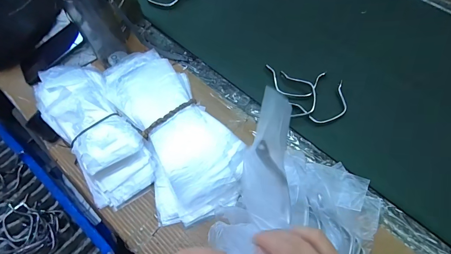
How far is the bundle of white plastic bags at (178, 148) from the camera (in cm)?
52.2
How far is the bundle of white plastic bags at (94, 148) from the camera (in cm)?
51.6
